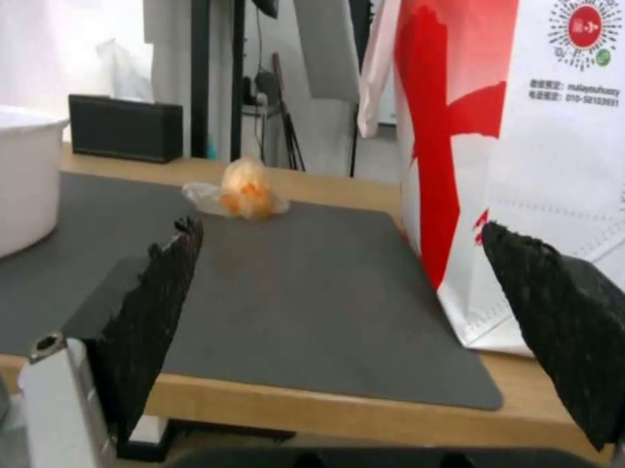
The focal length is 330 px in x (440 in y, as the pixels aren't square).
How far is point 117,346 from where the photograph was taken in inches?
3.08

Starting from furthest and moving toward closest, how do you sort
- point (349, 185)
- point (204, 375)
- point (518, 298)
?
1. point (349, 185)
2. point (204, 375)
3. point (518, 298)

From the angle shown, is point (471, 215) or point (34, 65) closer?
point (471, 215)

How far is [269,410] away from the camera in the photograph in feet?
0.806

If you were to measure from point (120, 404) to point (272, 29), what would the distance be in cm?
300.9

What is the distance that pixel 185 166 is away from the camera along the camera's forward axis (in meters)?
0.750

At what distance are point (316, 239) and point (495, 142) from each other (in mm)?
265

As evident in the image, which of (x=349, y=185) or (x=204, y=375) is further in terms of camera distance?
(x=349, y=185)

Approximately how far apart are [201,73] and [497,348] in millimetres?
895

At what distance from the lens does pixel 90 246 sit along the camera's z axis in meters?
0.380

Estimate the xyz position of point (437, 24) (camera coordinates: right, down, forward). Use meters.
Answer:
(0.106, -0.134, 0.277)

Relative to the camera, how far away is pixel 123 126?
723 millimetres

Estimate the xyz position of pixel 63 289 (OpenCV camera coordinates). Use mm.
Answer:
(-233, 39, 307)

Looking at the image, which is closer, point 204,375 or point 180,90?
point 204,375

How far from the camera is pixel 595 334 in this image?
0.256 ft

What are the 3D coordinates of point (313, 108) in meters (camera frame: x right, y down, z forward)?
(0.010, -0.837, 2.918)

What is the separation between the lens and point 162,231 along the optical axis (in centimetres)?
43.4

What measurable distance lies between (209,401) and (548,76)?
308 mm

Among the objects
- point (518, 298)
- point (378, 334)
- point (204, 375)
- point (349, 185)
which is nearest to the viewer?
point (518, 298)

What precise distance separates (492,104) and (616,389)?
216mm

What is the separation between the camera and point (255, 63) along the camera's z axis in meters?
2.684

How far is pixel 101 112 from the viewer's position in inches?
28.11
